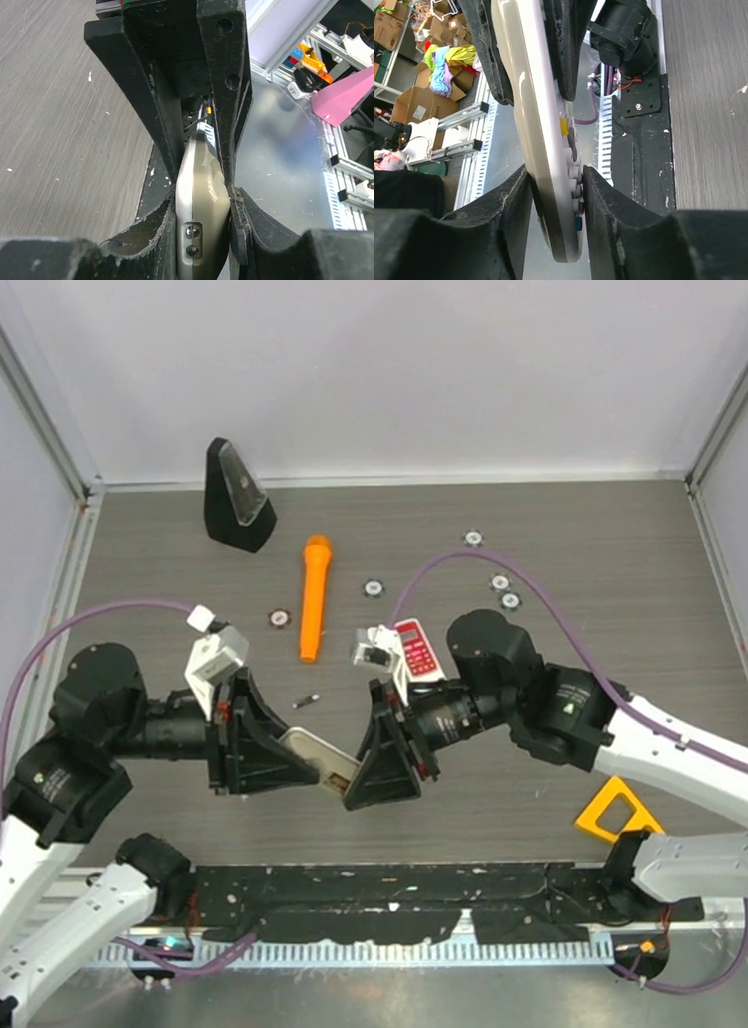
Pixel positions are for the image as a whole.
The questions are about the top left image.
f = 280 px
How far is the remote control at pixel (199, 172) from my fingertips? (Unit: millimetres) 41 millimetres
